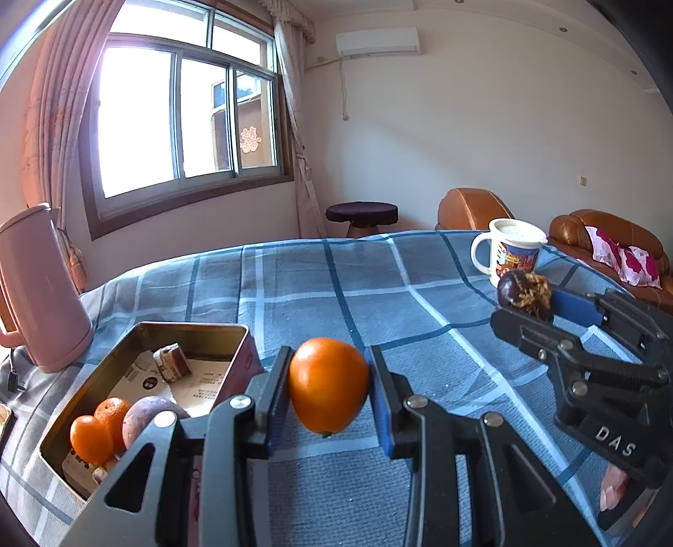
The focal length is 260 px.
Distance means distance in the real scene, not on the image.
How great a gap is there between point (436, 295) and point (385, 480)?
0.264 metres

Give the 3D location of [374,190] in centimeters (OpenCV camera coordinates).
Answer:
(43.7, -94.7, 234.6)

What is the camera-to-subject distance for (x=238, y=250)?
38.4 cm

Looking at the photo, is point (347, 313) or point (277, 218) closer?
point (347, 313)

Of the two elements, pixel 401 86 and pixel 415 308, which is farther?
pixel 401 86

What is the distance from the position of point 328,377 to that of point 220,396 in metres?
0.101

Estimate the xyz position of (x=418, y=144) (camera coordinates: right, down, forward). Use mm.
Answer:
(829, -1330, 2008)

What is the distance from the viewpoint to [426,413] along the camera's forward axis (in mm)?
70

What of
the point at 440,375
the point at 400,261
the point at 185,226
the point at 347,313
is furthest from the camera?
the point at 185,226

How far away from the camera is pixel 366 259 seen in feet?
1.258

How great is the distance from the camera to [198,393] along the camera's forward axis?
202 mm

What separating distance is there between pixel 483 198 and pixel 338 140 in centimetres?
161.1

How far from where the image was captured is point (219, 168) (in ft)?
4.975

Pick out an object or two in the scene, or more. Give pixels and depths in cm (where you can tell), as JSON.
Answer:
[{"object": "dark stool", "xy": [362, 215], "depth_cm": 195.2}, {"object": "pink kettle", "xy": [38, 286]}, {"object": "purple fruit", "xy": [145, 417]}, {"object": "blue checked tablecloth", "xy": [337, 286], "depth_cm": 35.2}, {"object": "open metal tin", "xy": [227, 333], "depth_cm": 22.7}]

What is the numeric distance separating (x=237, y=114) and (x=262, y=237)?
0.984 metres

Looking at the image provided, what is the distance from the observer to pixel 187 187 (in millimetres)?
1242

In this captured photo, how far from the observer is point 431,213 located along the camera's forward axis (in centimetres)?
225.9

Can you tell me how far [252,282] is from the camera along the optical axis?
35.0 centimetres
